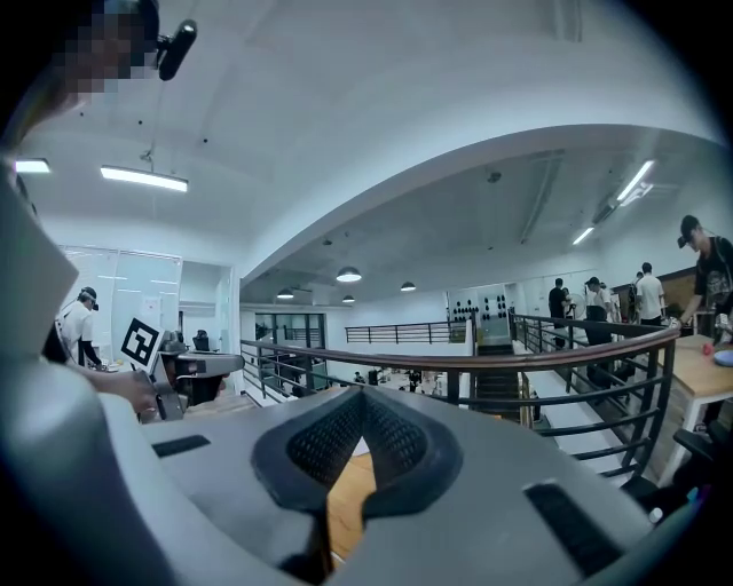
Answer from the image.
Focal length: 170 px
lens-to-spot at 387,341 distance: 726 cm
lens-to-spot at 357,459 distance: 45 cm
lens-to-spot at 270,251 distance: 203 cm
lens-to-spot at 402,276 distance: 673 cm
